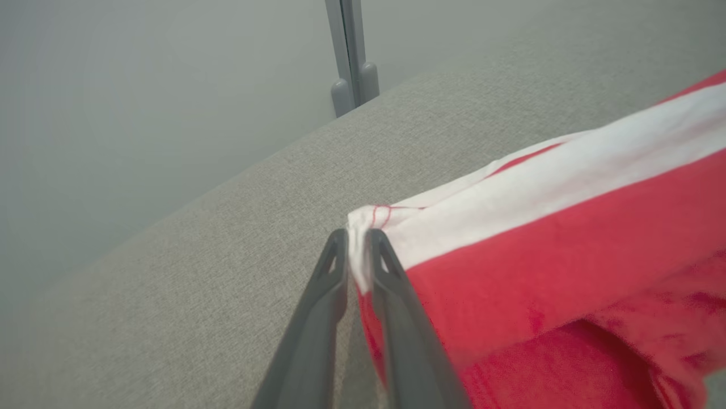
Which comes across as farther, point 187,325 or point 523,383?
point 187,325

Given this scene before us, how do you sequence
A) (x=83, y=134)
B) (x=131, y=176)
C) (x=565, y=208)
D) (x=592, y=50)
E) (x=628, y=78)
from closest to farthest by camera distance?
(x=565, y=208) < (x=628, y=78) < (x=592, y=50) < (x=83, y=134) < (x=131, y=176)

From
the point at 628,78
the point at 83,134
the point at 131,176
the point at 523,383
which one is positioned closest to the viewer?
the point at 523,383

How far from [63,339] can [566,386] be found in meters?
0.271

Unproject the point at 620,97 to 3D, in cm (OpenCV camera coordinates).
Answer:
(21.4, -9.7, 22.2)

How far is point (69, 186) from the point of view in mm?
342

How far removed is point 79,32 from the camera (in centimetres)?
27.3

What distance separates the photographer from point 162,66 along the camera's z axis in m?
0.339

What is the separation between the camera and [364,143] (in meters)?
0.230

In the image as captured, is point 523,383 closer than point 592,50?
Yes

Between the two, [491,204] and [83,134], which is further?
[83,134]

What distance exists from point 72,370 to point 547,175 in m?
0.284

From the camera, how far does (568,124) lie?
0.682 feet

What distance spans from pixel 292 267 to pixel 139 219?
40.1 centimetres

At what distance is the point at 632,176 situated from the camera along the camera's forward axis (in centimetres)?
13.8

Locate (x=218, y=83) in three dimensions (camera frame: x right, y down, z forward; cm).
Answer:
(-20.7, -18.7, 39.1)

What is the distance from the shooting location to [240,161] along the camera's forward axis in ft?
1.582

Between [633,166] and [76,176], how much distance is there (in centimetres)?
55.1

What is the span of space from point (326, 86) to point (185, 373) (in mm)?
490

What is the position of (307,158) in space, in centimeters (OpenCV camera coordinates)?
(-4.7, -4.7, 23.2)

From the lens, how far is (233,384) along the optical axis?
0.430 feet

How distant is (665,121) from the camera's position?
0.149 meters

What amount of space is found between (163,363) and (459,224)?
0.169 m
